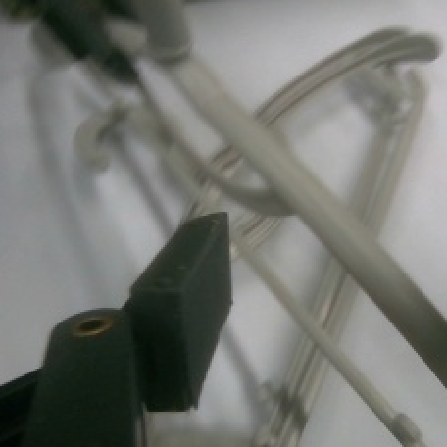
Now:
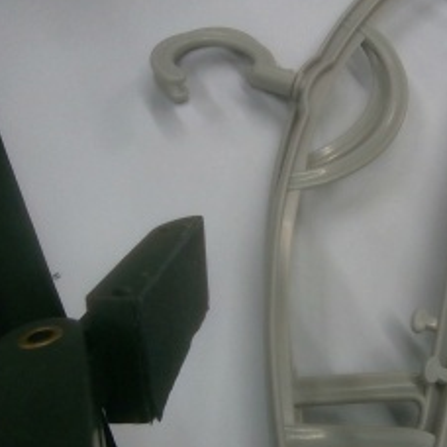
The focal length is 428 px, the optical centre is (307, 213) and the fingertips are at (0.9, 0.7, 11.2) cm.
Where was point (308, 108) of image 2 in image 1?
[211, 192]
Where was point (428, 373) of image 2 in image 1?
[259, 437]
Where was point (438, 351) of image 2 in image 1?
[271, 421]
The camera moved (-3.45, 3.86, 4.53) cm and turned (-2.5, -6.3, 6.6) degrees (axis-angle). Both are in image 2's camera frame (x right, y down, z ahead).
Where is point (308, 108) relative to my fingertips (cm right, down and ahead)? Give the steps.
In image 1: (211, 192)
Lens distortion: small
Without the rotation = (211, 192) rotated by (2.5, 6.3, -6.6) degrees = (256, 182)
Parallax in y = 182 - 108 = 74 px
Pixels from centre = 182 - 213 = -31 px
Depth = (focal length * move down - pixels from centre * move ahead) / parallax = (428 * 3.86 - (-31) * 4.53) / 74 = (1652.08 - (-140.43)) / 74 = 1792.51 / 74 = 24.2 cm
Right of the camera = (x - centre x) * depth / focal length = (308 - 307) * 24.2 / 428 = 0.1 cm
Down from the camera = (y - centre y) * depth / focal length = (108 - 213) * 24.2 / 428 = -5.9 cm
Offset = (right, down, depth) - fingertips = (0.1, -5.9, 24.2) - (0.9, 0.7, 11.2) = (-0.8, -6.6, 13.0) cm
If I closed now, would that point be between the fingertips? no
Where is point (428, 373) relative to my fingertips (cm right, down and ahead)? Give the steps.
In image 1: (259, 437)
Lens distortion: small
Without the rotation = (259, 437) rotated by (2.5, 6.3, -6.6) degrees = (331, 414)
Parallax in x = 331 - 428 = -97 px
Pixels from centre = 331 - 307 = 24 px
Depth = (focal length * move right - pixels from centre * move ahead) / parallax = (428 * (-3.45) - 24 * 4.53) / (-97) = (-1476.6 - 108.72) / (-97) = -1585.32 / (-97) = 16.3 cm
Right of the camera = (x - centre x) * depth / focal length = (428 - 307) * 16.3 / 428 = 4.6 cm
Down from the camera = (y - centre y) * depth / focal length = (373 - 213) * 16.3 / 428 = 6.1 cm
Offset = (right, down, depth) - fingertips = (4.6, 6.1, 16.3) - (0.9, 0.7, 11.2) = (3.7, 5.4, 5.1) cm
If I closed now, would that point be between the fingertips? no
